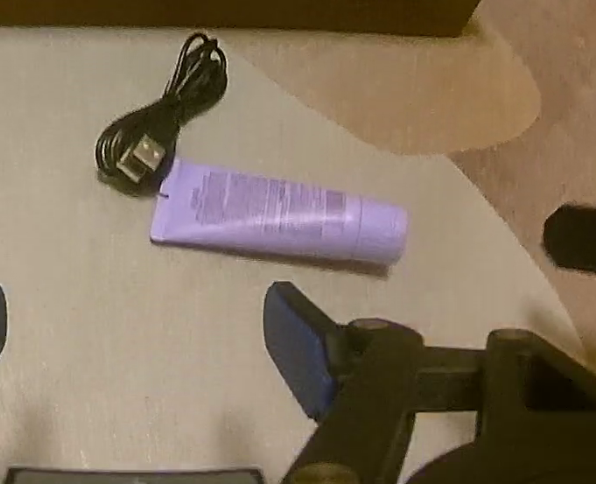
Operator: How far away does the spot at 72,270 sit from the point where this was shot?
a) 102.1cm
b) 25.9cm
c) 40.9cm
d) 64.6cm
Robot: b)
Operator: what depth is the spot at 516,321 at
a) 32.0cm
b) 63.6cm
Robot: a)
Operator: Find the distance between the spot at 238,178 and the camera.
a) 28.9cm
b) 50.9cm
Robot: a)
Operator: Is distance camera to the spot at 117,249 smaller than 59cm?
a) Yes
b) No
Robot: a)
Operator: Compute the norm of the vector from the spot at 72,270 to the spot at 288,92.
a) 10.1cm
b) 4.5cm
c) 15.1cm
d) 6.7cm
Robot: c)
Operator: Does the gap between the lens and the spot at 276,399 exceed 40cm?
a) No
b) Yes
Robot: a)
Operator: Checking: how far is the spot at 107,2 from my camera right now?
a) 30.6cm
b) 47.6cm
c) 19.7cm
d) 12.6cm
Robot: a)
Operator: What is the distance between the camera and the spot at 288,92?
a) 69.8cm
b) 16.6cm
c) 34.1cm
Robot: c)
